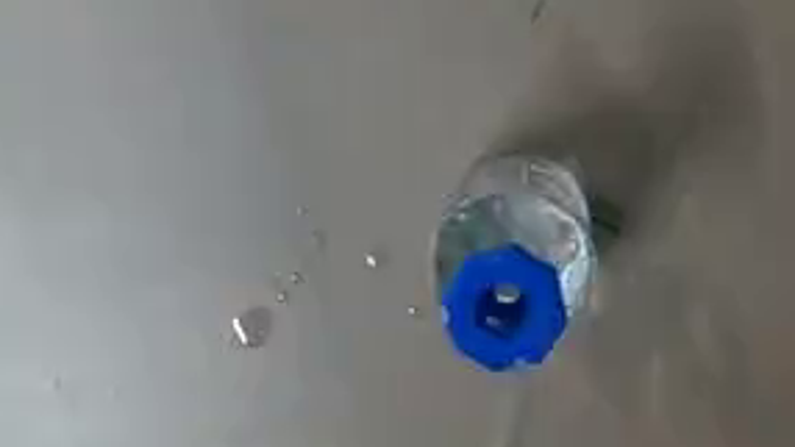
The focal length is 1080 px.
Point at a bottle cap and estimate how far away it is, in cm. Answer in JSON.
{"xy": [504, 298], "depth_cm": 31.2}
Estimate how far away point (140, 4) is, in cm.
39.2
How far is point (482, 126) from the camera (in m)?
0.402
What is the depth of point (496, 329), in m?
0.309
